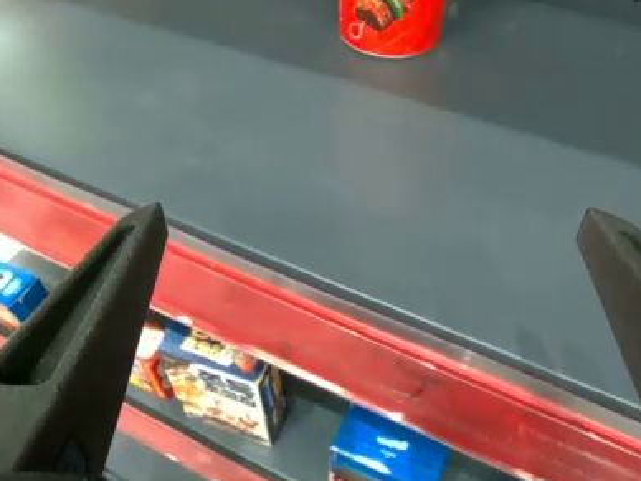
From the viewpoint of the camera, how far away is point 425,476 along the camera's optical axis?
405 millimetres

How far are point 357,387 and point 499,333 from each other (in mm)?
62

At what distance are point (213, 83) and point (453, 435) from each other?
0.22m

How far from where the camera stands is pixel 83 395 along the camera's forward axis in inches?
3.27

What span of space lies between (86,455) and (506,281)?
0.18 meters

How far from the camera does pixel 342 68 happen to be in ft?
1.03

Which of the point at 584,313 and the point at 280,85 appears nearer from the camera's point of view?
the point at 584,313

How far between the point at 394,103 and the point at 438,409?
0.16m

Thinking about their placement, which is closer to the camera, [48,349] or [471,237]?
[48,349]

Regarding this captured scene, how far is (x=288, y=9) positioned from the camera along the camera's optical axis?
13.79 inches

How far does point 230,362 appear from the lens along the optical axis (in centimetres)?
44.2

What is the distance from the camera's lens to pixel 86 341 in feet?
0.28

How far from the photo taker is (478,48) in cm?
32.8

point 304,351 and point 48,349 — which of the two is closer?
point 48,349

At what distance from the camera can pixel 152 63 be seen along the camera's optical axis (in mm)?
315

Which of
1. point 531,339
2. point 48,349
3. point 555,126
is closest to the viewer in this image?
point 48,349

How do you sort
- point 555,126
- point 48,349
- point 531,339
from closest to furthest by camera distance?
point 48,349 → point 531,339 → point 555,126

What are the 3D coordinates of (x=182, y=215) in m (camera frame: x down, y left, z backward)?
(-0.011, 0.062, -0.247)

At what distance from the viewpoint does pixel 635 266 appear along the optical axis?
0.10m

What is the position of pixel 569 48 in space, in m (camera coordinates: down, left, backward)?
(-0.119, -0.155, -0.330)

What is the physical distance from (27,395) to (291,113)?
0.23 m

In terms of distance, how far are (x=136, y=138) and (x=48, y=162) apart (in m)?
0.04

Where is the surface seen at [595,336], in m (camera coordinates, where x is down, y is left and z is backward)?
(0.038, -0.108, -0.208)
